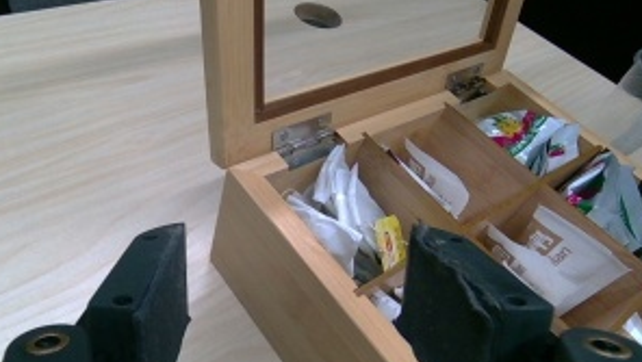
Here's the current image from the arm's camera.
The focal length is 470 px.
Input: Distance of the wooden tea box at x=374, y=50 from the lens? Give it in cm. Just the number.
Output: 45
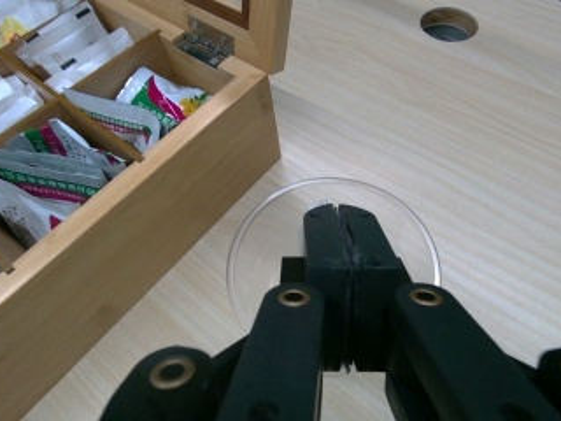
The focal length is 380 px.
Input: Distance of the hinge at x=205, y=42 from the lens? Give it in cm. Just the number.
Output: 22
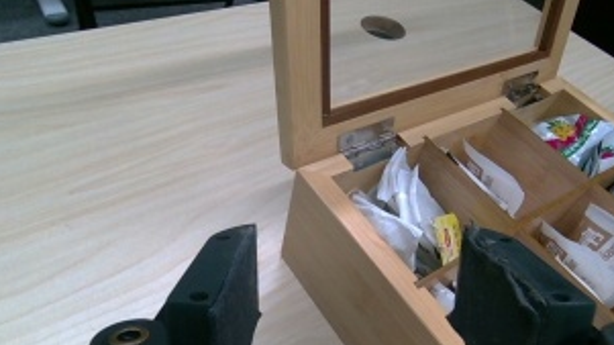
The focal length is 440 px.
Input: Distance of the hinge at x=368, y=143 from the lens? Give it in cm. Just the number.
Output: 24
